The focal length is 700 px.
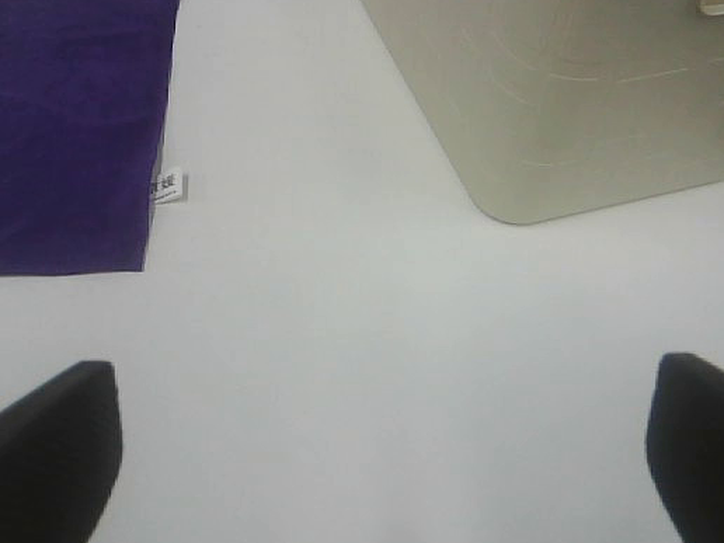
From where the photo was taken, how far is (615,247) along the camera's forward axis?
453 millimetres

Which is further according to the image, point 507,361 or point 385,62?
point 385,62

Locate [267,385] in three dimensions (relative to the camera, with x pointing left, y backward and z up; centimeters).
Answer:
(5.1, -38.5, -6.1)

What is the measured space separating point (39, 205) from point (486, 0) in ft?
0.98

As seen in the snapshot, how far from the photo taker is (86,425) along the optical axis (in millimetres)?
110

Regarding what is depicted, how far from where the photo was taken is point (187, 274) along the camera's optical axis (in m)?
0.42

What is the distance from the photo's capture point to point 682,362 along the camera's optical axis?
11.1cm

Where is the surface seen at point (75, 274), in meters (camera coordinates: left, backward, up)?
(0.168, -0.420, -0.001)

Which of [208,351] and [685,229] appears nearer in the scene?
[208,351]

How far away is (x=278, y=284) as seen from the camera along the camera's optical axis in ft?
1.39

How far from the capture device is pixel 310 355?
396mm

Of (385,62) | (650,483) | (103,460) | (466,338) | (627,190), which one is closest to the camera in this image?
(103,460)

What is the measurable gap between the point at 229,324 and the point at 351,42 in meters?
0.28

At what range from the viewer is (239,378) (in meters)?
0.39

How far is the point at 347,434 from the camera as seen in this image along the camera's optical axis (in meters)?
0.37

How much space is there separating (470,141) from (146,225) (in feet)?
0.69

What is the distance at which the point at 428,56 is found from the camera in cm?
46.8

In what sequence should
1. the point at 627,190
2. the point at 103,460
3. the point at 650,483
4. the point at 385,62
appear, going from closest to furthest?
1. the point at 103,460
2. the point at 650,483
3. the point at 627,190
4. the point at 385,62

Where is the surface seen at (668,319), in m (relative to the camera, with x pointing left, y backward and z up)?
(-0.185, -0.423, -0.029)

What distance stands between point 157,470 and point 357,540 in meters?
0.10

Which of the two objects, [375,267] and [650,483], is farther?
[375,267]

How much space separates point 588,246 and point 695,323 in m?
0.08

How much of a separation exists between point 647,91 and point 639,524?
22.1 centimetres
